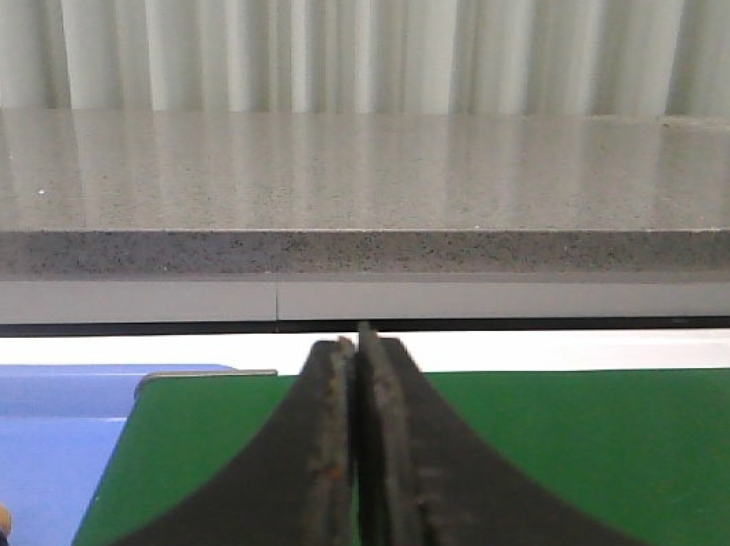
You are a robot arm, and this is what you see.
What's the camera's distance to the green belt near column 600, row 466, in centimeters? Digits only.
32.8
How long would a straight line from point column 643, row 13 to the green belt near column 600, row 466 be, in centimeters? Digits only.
92.5
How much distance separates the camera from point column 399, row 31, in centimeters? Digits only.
106.2
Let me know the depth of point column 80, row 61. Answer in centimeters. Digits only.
105.3
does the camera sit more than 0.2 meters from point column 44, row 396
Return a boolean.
true
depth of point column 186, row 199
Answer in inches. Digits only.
24.9
